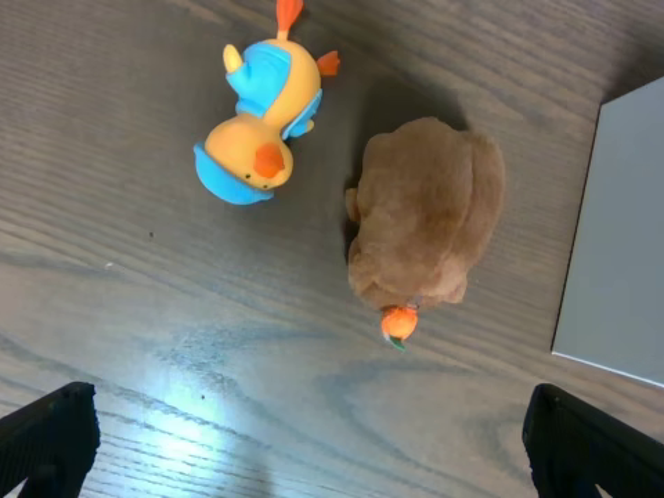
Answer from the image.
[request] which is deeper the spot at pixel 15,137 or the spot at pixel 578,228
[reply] spot at pixel 578,228
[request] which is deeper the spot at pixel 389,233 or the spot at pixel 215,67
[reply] spot at pixel 215,67
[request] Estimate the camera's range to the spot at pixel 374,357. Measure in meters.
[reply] 0.31
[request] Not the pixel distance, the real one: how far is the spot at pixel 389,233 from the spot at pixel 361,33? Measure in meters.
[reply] 0.16
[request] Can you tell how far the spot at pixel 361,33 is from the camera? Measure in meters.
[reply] 0.31
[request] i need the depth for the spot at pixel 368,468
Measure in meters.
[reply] 0.30
